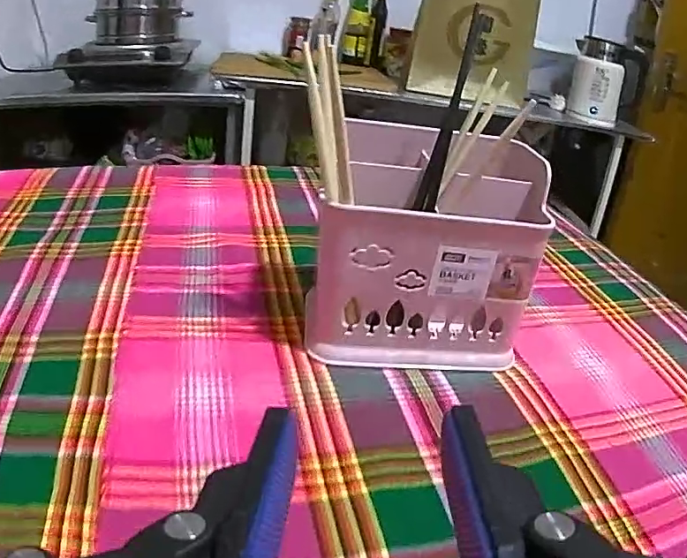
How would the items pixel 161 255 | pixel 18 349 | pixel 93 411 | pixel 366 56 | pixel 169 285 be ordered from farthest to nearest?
1. pixel 366 56
2. pixel 161 255
3. pixel 169 285
4. pixel 18 349
5. pixel 93 411

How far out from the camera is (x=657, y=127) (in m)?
1.39

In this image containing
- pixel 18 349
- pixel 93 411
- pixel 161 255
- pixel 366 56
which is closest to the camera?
pixel 93 411

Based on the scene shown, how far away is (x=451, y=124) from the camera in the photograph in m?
0.32

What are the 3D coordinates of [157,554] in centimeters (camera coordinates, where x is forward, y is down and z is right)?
(6.8, 4.0, -2.7)

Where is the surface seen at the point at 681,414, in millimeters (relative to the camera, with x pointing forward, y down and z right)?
(330, 98, 244)

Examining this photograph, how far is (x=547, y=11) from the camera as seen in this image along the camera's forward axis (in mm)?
1561

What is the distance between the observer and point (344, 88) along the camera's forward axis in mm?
1177

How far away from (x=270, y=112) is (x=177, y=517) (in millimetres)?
1525

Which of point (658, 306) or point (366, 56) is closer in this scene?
point (658, 306)

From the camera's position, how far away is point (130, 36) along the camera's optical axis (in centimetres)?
118.3

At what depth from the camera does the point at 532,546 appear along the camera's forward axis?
0.234ft

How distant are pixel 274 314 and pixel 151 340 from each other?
0.303 feet

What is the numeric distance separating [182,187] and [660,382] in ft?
1.69

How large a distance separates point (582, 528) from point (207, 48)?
1680 mm

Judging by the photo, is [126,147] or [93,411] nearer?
[93,411]

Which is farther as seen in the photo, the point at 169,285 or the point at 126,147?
the point at 126,147

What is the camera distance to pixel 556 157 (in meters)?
1.70

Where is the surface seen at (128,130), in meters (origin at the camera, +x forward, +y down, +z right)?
(1.276, -0.378, -0.550)

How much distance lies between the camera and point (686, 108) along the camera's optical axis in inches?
54.01

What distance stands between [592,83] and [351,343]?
1246mm

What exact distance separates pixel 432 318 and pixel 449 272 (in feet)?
0.12

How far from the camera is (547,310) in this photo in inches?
17.37
